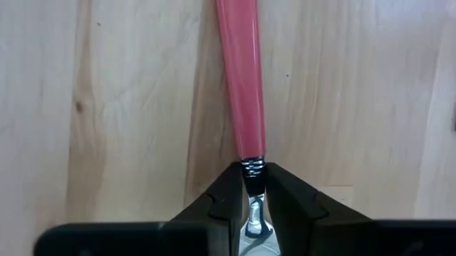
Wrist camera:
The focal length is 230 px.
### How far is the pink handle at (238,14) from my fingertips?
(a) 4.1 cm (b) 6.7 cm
(b) 6.7 cm

